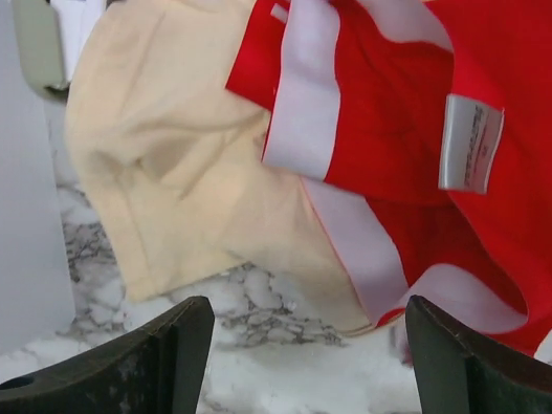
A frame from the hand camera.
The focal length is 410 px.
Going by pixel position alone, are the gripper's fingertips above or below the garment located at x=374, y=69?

below

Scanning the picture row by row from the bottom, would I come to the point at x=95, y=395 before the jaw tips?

yes

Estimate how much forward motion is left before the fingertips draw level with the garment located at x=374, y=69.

4 inches

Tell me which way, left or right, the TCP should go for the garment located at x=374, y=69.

right

